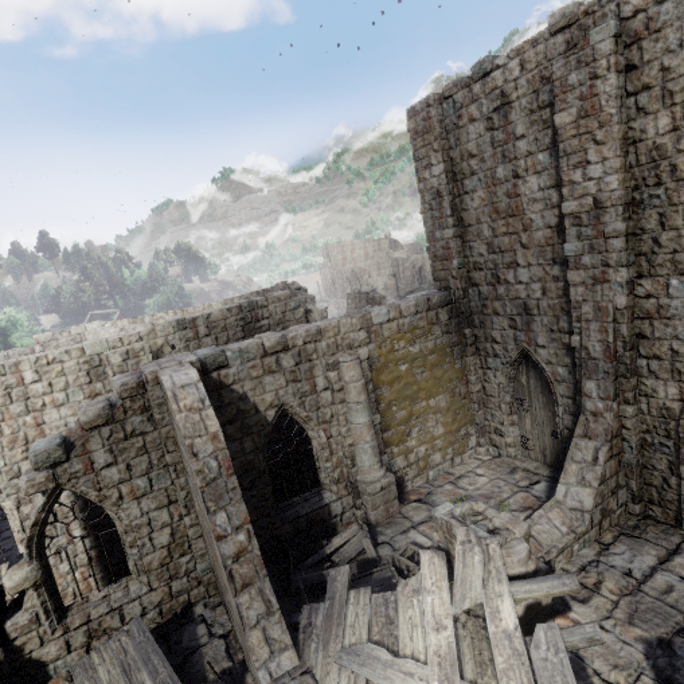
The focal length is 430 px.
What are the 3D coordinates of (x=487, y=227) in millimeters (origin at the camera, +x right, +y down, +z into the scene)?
(4331, -3422, 13174)

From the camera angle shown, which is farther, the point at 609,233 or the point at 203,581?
the point at 203,581

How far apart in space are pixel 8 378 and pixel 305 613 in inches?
394

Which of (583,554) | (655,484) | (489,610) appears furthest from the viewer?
(655,484)

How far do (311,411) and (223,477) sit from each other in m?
4.22

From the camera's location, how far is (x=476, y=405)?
15116 millimetres

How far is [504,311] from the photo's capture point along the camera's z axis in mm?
13462

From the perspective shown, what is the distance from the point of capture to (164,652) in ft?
30.7

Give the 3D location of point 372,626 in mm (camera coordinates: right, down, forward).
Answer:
(524, 5003, 7526)

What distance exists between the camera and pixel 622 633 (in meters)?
8.18

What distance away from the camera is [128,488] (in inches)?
382

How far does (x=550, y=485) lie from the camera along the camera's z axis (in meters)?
13.1

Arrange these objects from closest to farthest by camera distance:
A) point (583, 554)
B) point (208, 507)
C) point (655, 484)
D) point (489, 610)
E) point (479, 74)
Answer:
point (489, 610)
point (208, 507)
point (583, 554)
point (655, 484)
point (479, 74)

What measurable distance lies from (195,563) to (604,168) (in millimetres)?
13327

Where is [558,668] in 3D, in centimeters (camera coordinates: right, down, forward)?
(294, 447, 598)

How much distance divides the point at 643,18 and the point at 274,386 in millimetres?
11118

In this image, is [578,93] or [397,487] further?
[397,487]

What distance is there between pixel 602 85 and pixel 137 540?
14.4 metres

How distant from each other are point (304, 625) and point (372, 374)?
22.3 feet

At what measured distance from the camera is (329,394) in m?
12.3

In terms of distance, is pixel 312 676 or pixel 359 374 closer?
pixel 312 676

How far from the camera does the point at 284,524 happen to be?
1185 centimetres

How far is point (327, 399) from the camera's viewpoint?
1226 cm
